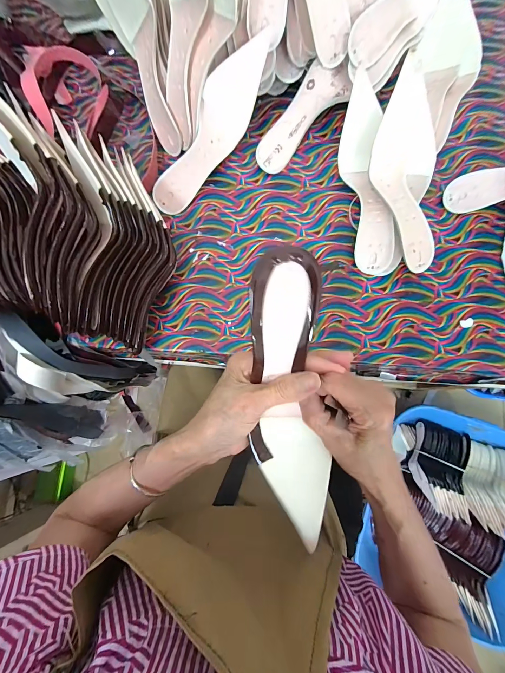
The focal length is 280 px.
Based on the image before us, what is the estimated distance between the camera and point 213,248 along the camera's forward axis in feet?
1.460

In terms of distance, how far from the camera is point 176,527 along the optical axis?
12.74 inches

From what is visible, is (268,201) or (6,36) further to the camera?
(6,36)

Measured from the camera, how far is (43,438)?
480 millimetres

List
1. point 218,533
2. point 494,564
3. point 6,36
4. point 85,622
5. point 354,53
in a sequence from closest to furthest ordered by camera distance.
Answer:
point 85,622 → point 218,533 → point 354,53 → point 6,36 → point 494,564

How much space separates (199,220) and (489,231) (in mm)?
425

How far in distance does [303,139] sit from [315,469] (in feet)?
1.602

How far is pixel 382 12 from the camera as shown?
405 mm

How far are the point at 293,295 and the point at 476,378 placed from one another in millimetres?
409

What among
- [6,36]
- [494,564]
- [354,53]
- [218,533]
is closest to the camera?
[218,533]

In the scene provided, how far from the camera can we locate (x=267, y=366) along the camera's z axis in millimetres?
223

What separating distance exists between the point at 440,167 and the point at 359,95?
6.65 inches

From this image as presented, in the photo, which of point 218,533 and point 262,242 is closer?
point 218,533

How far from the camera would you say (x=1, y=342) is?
374 millimetres

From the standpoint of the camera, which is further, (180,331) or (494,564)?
(494,564)

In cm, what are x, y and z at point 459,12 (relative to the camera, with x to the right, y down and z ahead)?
(29.4, -45.7, 44.6)

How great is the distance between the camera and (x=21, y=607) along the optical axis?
0.186 metres

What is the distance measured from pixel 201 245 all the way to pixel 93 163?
0.533 feet

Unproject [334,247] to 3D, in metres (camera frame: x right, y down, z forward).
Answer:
(0.120, -0.129, 0.432)

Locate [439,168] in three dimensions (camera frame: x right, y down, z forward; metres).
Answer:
(0.284, -0.253, 0.459)

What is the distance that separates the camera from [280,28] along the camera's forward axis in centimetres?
39.9

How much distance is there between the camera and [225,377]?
242mm

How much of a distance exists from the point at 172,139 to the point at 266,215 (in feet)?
0.627
